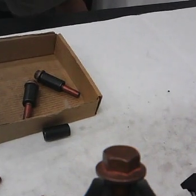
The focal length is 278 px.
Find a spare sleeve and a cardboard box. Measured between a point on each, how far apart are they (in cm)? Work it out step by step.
Spare sleeve: at (57, 133), depth ≈ 36.6 cm
Cardboard box: at (21, 127), depth ≈ 34.7 cm
Gap in the image plane ≈ 4.1 cm
Depth gap = 36.6 - 34.7 = 1.9 cm
Total distance = sqrt(gap in the image plane^2 + depth gap^2) = sqrt(4.1^2 + 1.9^2) = 4.5 cm
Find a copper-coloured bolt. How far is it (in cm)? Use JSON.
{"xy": [121, 165], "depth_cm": 10.7}
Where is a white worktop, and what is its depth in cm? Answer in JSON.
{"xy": [189, 84], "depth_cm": 50.7}
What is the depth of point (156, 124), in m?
0.43
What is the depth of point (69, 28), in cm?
53.7
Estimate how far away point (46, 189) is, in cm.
32.8
